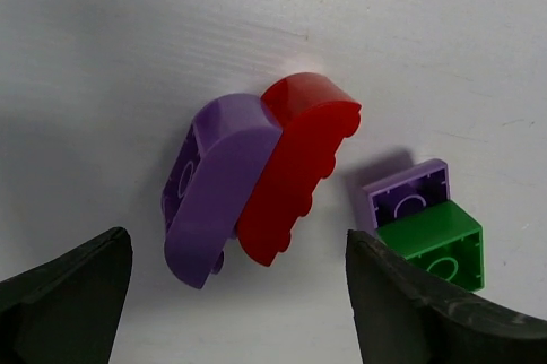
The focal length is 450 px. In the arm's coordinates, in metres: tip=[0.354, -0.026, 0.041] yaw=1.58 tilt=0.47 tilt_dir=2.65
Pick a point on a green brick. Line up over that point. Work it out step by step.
Green brick: pixel (437, 239)
Spot straight below the gripper: (236, 239)
Gap right in the picture ≈ 0.068 m
Gap up in the picture ≈ -0.002 m
Picture right, in the arm's axes = (cos(yaw), sin(yaw)) = (cos(1.58), sin(1.58)) = (-0.009, 1.000)
Picture up, in the arm's axes = (-sin(yaw), cos(yaw)) = (-1.000, -0.009)
Move = gap right × picture right + gap up × picture up = 0.068 × (-0.009, 1.000) + (-0.002) × (-1.000, -0.009) = (0.001, 0.068) m
Target = tip + move = (0.354, -0.026) + (0.001, 0.068) = (0.355, 0.042) m
Length of the move = √(0.001² + 0.068²) = 0.068 m
Lined up to begin with (within 0.02 m)? 0.068 ≥ 0.02, so no
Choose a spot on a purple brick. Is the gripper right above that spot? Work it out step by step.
Purple brick: pixel (417, 188)
Spot straight below the gripper: (236, 239)
Gap right in the picture ≈ 0.071 m
Gap up in the picture ≈ 0.007 m
Picture right, in the arm's axes = (cos(yaw), sin(yaw)) = (cos(1.58), sin(1.58)) = (-0.009, 1.000)
Picture up, in the arm's axes = (-sin(yaw), cos(yaw)) = (-1.000, -0.009)
Move = gap right × picture right + gap up × picture up = 0.071 × (-0.009, 1.000) + 0.007 × (-1.000, -0.009) = (-0.008, 0.071) m
Target = tip + move = (0.354, -0.026) + (-0.008, 0.071) = (0.346, 0.045) m
Length of the move = √((-0.008)² + 0.071²) = 0.071 m
Lined up (within 0.02 m)? 0.071 ≥ 0.02, so no
